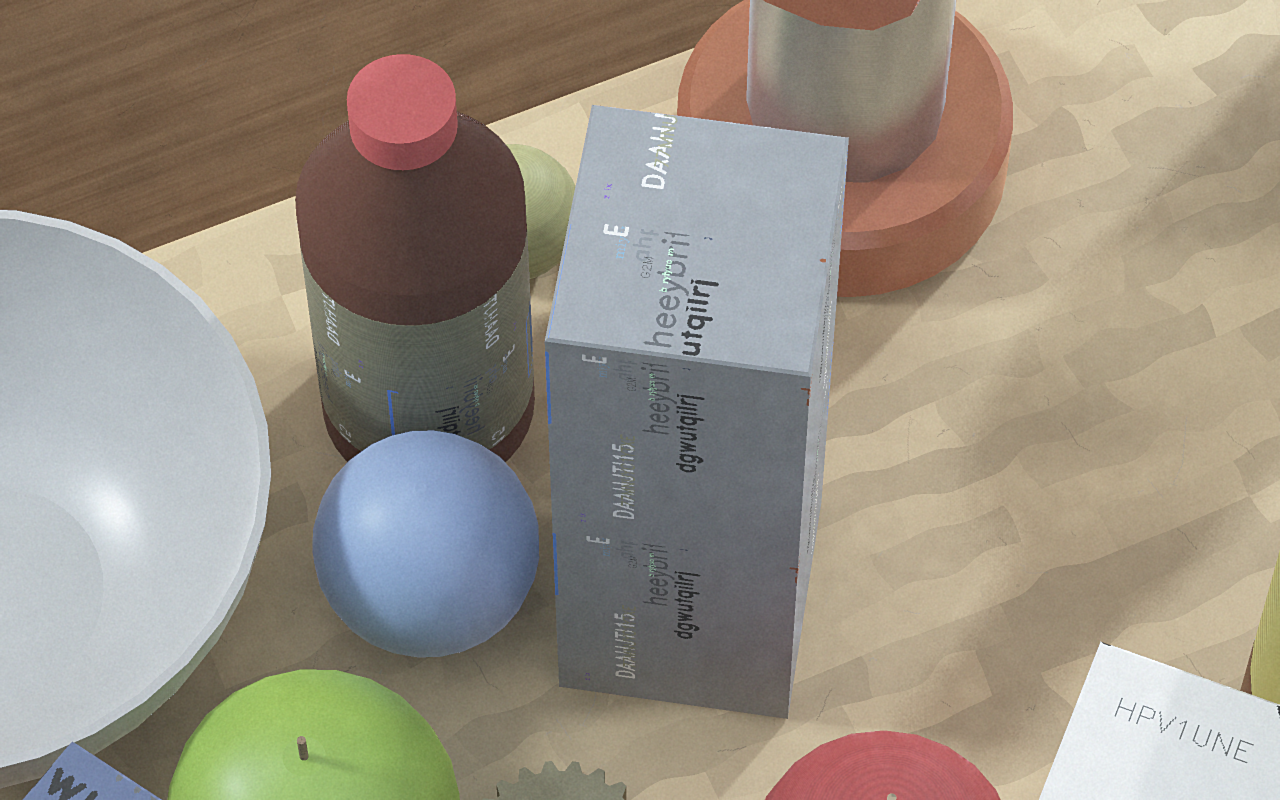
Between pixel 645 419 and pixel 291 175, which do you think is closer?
pixel 645 419

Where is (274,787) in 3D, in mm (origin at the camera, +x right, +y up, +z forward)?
(-100, -106, 1100)

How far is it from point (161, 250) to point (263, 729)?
0.734 feet

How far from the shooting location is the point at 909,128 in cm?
123.3

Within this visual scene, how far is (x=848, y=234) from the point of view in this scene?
4.068ft

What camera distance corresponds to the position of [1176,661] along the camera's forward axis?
1.203 meters

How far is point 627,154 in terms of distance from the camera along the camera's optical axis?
3.475ft

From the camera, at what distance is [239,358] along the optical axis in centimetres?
117.3

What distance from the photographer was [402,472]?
45.70 inches

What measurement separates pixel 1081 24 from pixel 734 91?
0.131 meters

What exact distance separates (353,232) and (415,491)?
3.10 inches

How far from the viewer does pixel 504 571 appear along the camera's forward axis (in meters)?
1.164

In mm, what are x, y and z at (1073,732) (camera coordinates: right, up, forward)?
(103, -79, 959)

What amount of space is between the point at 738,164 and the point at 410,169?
0.347 feet

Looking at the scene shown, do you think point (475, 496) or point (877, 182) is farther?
point (877, 182)

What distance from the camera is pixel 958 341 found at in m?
1.261

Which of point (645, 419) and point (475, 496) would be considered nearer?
point (645, 419)
